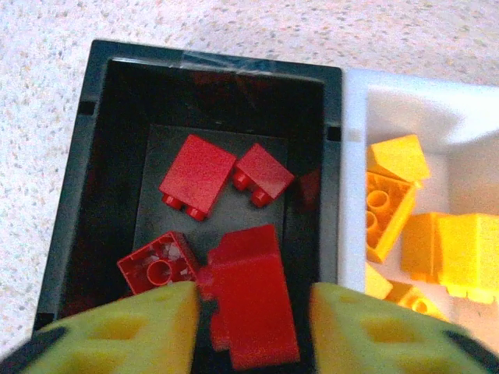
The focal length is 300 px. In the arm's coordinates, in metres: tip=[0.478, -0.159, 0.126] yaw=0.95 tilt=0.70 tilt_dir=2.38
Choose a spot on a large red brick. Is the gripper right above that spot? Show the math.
Large red brick: at (251, 308)
Going straight down, the gripper lands at: (253, 298)
Error right in the image ≈ 0.000 m
Error up in the image ≈ -0.003 m
Image right, in the arm's axes = (cos(yaw), sin(yaw)) = (cos(0.95), sin(0.95)) = (0.582, 0.813)
Image up, in the arm's axes = (-sin(yaw), cos(yaw)) = (-0.813, 0.582)
Move = error right × image right + error up × image up = 0.000 × (0.582, 0.813) + (-0.003) × (-0.813, 0.582) = (0.002, -0.002) m
Goal = tip + move = (0.478, -0.159) + (0.002, -0.002) = (0.480, -0.161) m
Length of the move = √(0.002² + (-0.002)²) = 0.003 m
Lined up (within 0.02 m)? 0.003 < 0.02, so yes
